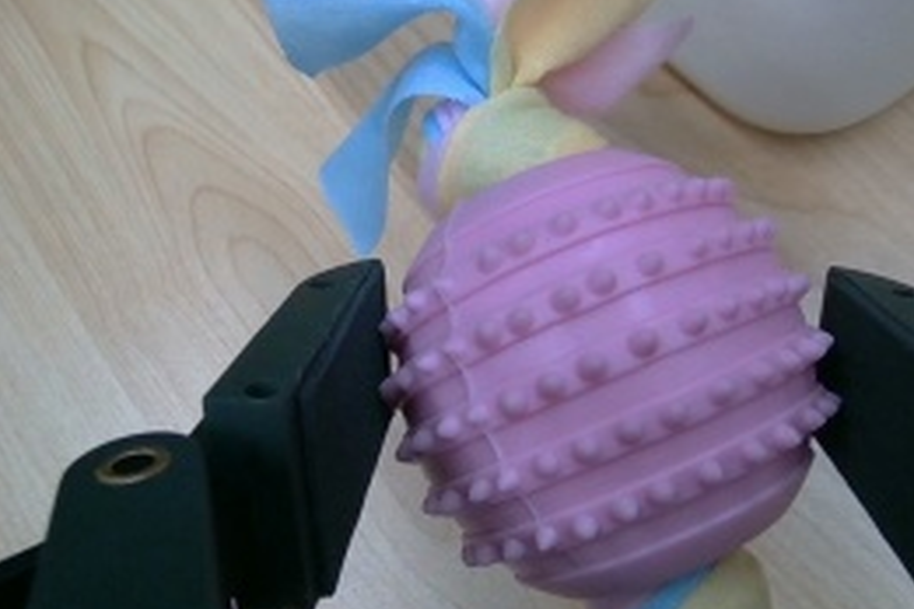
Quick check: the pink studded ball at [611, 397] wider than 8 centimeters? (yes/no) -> no
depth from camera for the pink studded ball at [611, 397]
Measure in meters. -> I'd say 0.079 meters.
